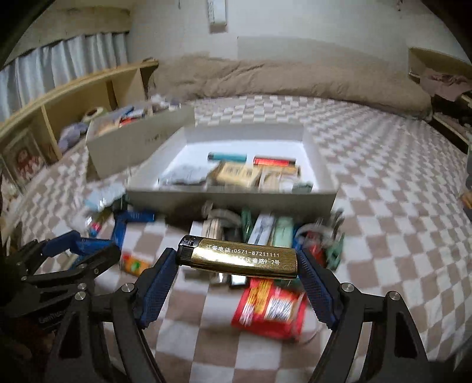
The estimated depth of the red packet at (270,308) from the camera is one hundred forty-nine millimetres.
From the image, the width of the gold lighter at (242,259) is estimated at twenty-two millimetres.
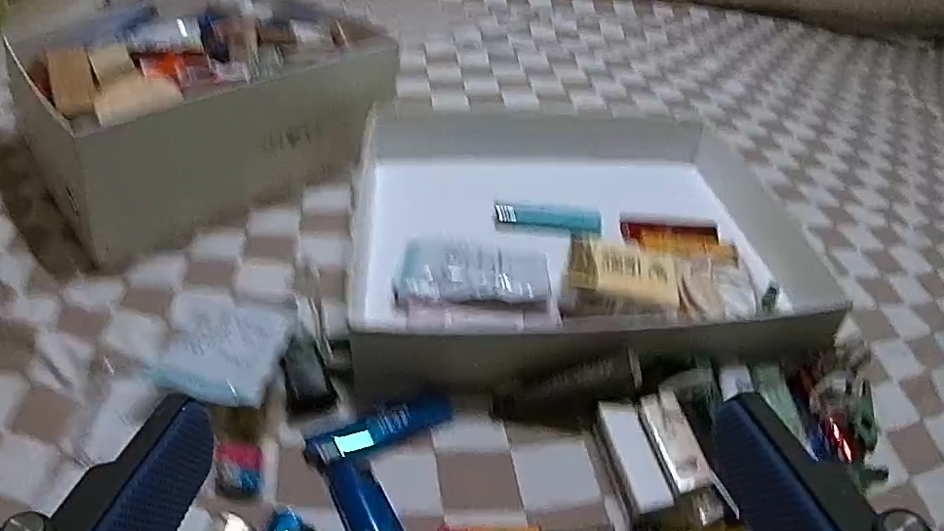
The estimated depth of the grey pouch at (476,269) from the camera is three hundred eighty-six millimetres.
